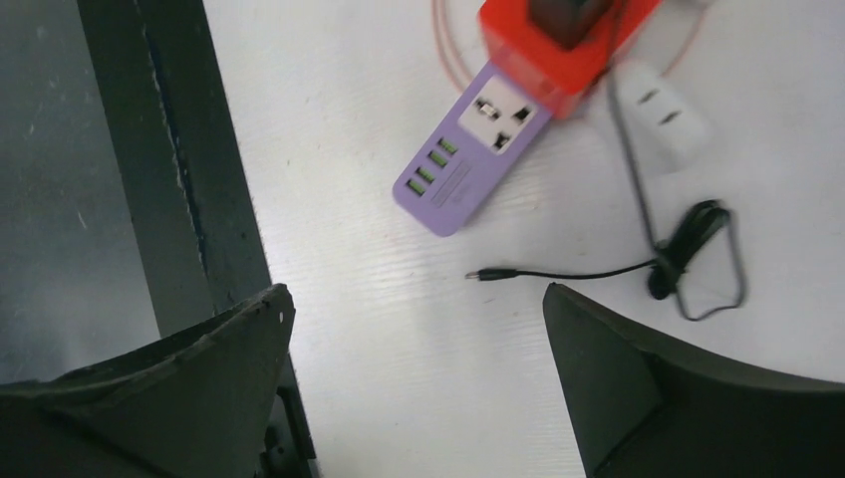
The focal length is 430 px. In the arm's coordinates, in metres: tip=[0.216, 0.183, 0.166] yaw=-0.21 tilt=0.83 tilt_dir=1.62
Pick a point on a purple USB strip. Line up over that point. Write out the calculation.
Purple USB strip: pixel (494, 121)
Where the gripper would land: (483, 250)
Offset right in the image ≈ 0.012 m
Offset up in the image ≈ 0.079 m
Image right, in the arm's axes = (cos(yaw), sin(yaw)) = (cos(-0.21), sin(-0.21)) = (0.978, -0.208)
Image up, in the arm's axes = (-sin(yaw), cos(yaw)) = (0.208, 0.978)
Move = offset right × image right + offset up × image up = 0.012 × (0.978, -0.208) + 0.079 × (0.208, 0.978) = (0.028, 0.075) m
New position = tip + move = (0.216, 0.183) + (0.028, 0.075) = (0.244, 0.258) m
Length of the move = √(0.028² + 0.075²) = 0.080 m
Lined up to begin with (within 0.02 m)? 0.080 ≥ 0.02, so no
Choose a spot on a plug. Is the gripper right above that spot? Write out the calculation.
Plug: pixel (670, 128)
Where the gripper would land: (483, 250)
Offset right in the image ≈ 0.092 m
Offset up in the image ≈ 0.063 m
Image right, in the arm's axes = (cos(yaw), sin(yaw)) = (cos(-0.21), sin(-0.21)) = (0.978, -0.208)
Image up, in the arm's axes = (-sin(yaw), cos(yaw)) = (0.208, 0.978)
Move = offset right × image right + offset up × image up = 0.092 × (0.978, -0.208) + 0.063 × (0.208, 0.978) = (0.103, 0.042) m
New position = tip + move = (0.216, 0.183) + (0.103, 0.042) = (0.319, 0.225) m
Length of the move = √(0.103² + 0.042²) = 0.111 m
Lined up (within 0.02 m)? 0.111 ≥ 0.02, so no
